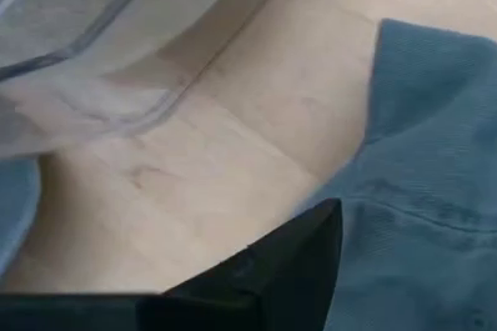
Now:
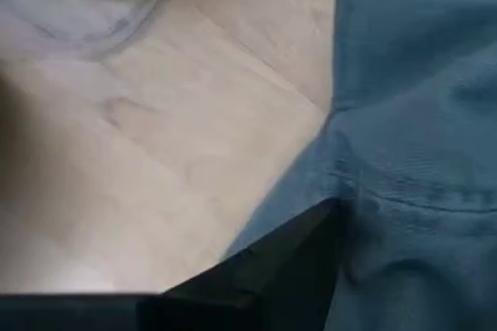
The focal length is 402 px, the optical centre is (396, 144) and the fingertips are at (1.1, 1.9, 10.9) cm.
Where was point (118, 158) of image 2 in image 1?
[139, 214]
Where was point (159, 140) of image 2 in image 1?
[176, 200]
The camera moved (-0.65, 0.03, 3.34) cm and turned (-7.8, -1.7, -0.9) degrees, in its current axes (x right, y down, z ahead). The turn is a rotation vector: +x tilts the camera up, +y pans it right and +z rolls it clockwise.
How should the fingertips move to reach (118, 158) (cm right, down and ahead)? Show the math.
In image 1: (139, 214)
Lens distortion: small
Corrected for the turn = (139, 214) rotated by (7.8, 1.7, 0.9) degrees = (158, 154)
Shift in x = 158 - 118 = 40 px
Pixels from centre = 158 - 396 = -238 px
Depth = (focal length * move right - pixels from centre * move ahead) / shift = (402 * (-0.65) - (-238) * 3.34) / 40 = (-261.3 - (-794.92)) / 40 = 533.62 / 40 = 13.3 cm
Right of the camera = (x - centre x) * depth / focal length = (118 - 396) * 13.3 / 402 = -9.2 cm
Down from the camera = (y - centre y) * depth / focal length = (158 - 144) * 13.3 / 402 = 0.5 cm
From the fingertips = (right, down, depth) - fingertips = (-9.2, 0.5, 13.3) - (1.1, 1.9, 10.9) = (-10.3, -1.4, 2.4) cm
Between the fingers? no
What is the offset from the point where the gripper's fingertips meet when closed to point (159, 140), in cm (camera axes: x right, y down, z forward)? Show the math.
In image 1: (176, 200)
Lens distortion: small
Corrected for the turn = (176, 200) rotated by (7.8, 1.7, 0.9) degrees = (193, 141)
Shift in x = 193 - 159 = 34 px
Pixels from centre = 193 - 396 = -203 px
Depth = (focal length * move right - pixels from centre * move ahead) / shift = (402 * (-0.65) - (-203) * 3.34) / 34 = (-261.3 - (-678.02)) / 34 = 416.72 / 34 = 12.3 cm
Right of the camera = (x - centre x) * depth / focal length = (159 - 396) * 12.3 / 402 = -7.3 cm
Down from the camera = (y - centre y) * depth / focal length = (140 - 144) * 12.3 / 402 = -0.1 cm
From the fingertips = (right, down, depth) - fingertips = (-7.3, -0.1, 12.3) - (1.1, 1.9, 10.9) = (-8.4, -2.0, 1.4) cm
Between the fingers? no
